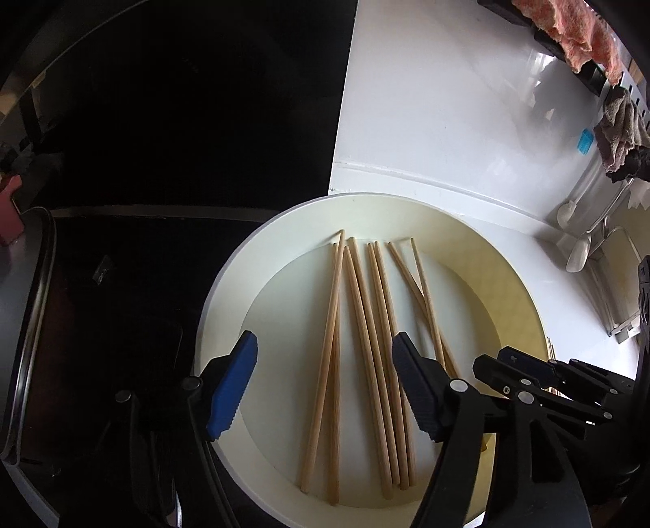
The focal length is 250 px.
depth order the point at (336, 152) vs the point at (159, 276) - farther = the point at (336, 152)
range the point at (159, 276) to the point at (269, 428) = 20.1 cm
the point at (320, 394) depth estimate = 16.6 cm
